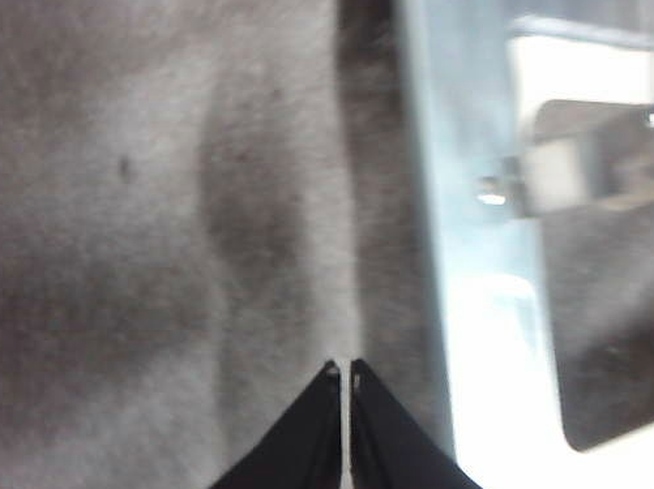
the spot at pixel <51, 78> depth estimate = 12.7 cm
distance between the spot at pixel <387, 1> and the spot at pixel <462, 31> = 4.7 cm
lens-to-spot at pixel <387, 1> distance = 17.0 cm
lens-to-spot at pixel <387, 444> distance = 8.5 cm
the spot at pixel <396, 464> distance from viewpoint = 8.0 cm
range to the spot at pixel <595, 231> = 20.8 cm
